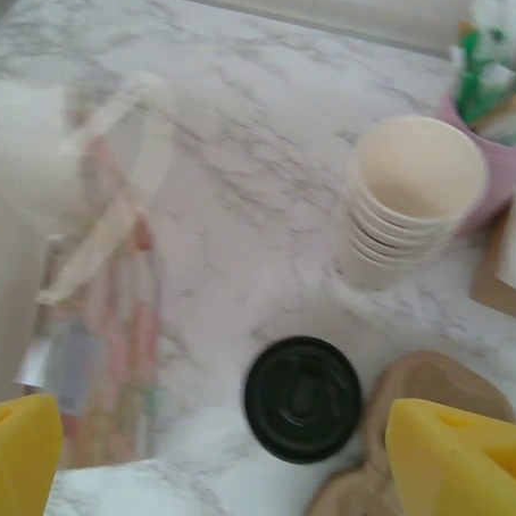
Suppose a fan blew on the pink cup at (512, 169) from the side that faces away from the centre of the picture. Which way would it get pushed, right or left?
left
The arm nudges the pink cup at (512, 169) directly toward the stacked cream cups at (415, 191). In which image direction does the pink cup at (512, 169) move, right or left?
left
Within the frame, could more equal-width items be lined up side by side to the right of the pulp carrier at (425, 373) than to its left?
no
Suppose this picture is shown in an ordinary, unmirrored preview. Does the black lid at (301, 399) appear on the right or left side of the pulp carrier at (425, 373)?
left
